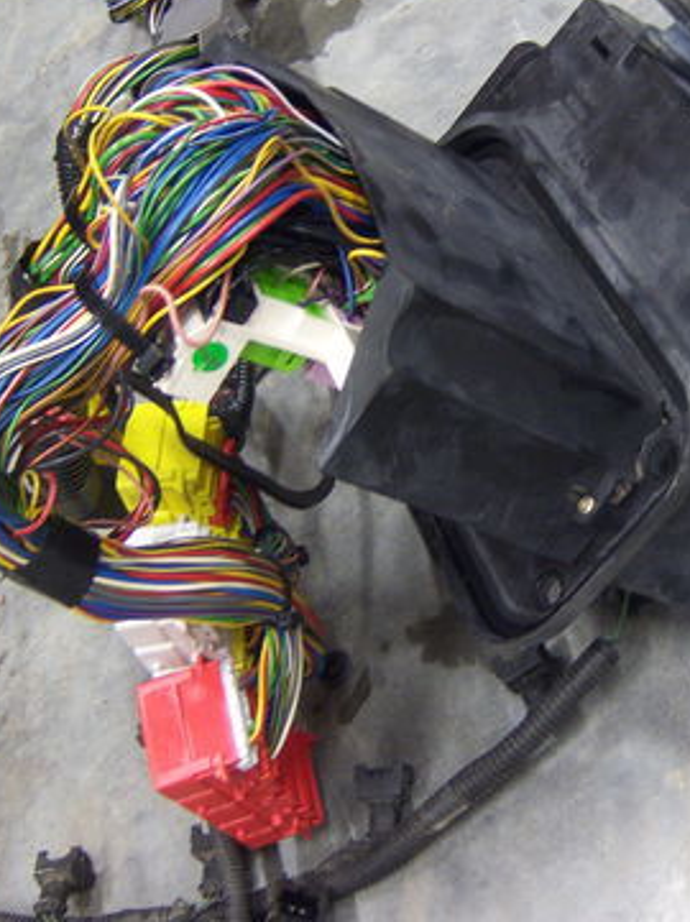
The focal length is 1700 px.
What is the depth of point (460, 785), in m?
0.70
